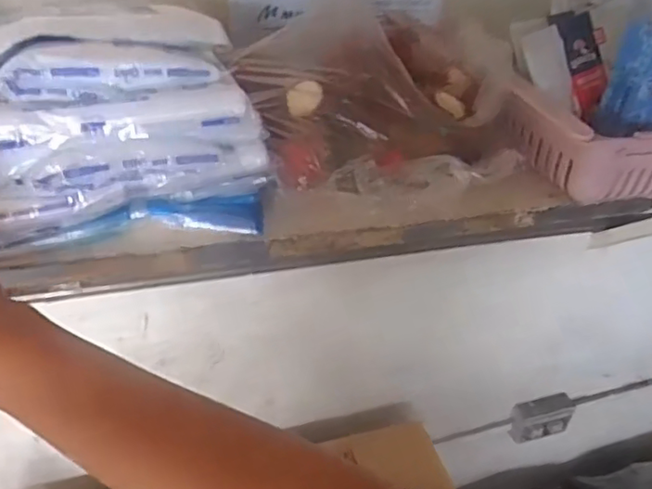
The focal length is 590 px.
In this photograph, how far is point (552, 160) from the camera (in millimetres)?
457

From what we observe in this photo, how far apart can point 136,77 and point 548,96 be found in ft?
1.08

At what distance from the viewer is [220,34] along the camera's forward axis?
1.299 ft

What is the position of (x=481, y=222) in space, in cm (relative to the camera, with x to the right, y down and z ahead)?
(11.6, -1.6, 43.5)

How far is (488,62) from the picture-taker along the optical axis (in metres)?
0.47

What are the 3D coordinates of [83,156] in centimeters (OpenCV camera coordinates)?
(-12.9, -4.7, 32.4)

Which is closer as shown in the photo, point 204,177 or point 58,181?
point 58,181

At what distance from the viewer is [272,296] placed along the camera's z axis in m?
0.82

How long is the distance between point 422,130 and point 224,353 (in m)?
0.53

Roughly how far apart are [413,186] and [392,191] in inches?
0.58

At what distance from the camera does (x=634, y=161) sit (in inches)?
16.79

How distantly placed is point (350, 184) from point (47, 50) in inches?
7.46

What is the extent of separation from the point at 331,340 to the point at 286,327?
78mm

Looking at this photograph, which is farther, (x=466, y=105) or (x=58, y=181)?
(x=466, y=105)

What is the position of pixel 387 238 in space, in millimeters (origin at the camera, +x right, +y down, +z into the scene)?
(43, -4, 413)

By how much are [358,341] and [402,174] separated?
21.96 inches

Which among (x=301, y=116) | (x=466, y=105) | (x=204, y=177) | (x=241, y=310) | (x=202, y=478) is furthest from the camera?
(x=241, y=310)

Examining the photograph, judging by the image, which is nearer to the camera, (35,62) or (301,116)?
(35,62)

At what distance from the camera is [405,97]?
418 mm

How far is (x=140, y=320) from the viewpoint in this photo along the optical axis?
0.77 meters

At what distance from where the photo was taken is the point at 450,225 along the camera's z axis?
425mm

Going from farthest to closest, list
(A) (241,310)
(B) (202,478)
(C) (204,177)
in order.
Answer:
(A) (241,310)
(C) (204,177)
(B) (202,478)

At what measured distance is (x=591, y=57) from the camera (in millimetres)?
493
